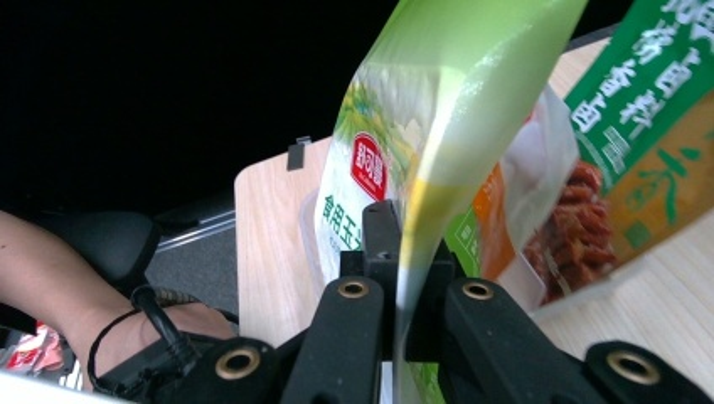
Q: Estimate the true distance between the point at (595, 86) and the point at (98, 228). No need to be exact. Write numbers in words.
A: Forty-nine centimetres.
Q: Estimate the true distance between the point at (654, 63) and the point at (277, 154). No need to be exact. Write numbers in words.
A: Ninety-nine centimetres.
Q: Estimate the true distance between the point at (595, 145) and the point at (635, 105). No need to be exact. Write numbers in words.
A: Three centimetres.
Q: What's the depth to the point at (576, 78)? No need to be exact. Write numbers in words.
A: Forty-five centimetres.
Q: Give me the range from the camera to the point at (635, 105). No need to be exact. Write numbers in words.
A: Twenty-three centimetres.
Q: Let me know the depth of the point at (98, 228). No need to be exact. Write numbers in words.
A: Thirty-nine centimetres.
